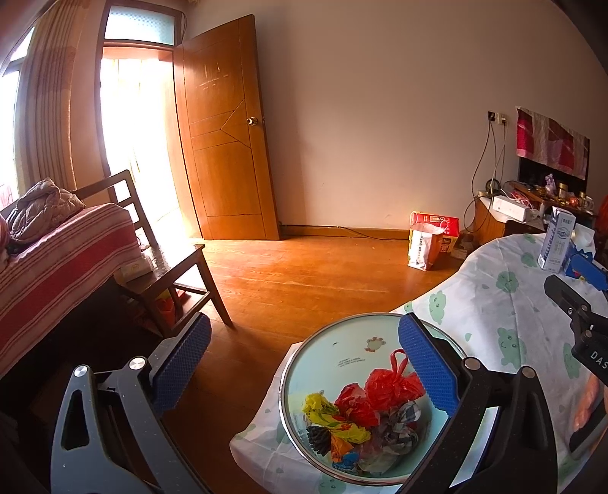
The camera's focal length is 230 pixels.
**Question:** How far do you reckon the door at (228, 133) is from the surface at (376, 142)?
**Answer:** Roughly 1.095 metres

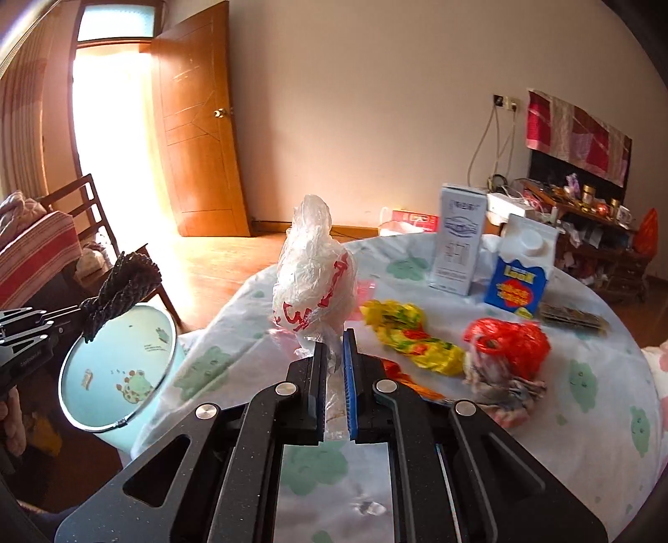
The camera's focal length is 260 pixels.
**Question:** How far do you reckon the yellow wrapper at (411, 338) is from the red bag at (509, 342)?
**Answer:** Roughly 0.089 metres

